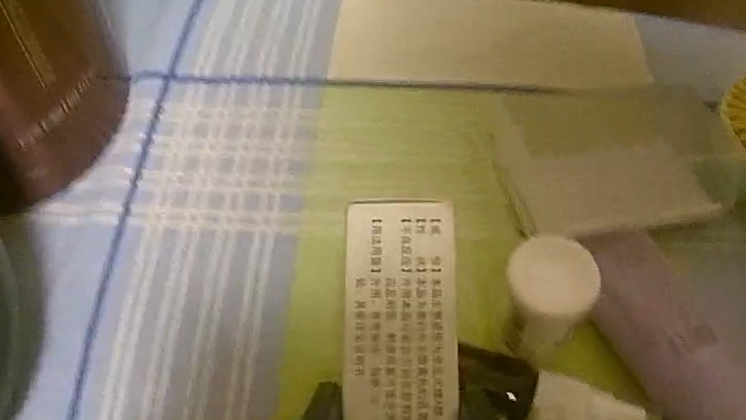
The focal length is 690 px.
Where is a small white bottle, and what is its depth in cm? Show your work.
Position in the image: (551, 274)
Endpoints: (552, 354), (554, 236)
Size in the image = √((554 - 552)² + (354 - 236)²) = 118 px
Actual size ≈ 3.5 cm
Depth = focal length × actual size / size in the image = 690 × 3.5 / 118 = 20.5 cm
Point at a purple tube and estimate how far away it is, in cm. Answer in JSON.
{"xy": [648, 315], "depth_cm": 21.1}
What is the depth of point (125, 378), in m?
0.219
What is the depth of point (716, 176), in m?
0.250
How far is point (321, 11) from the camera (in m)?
0.315
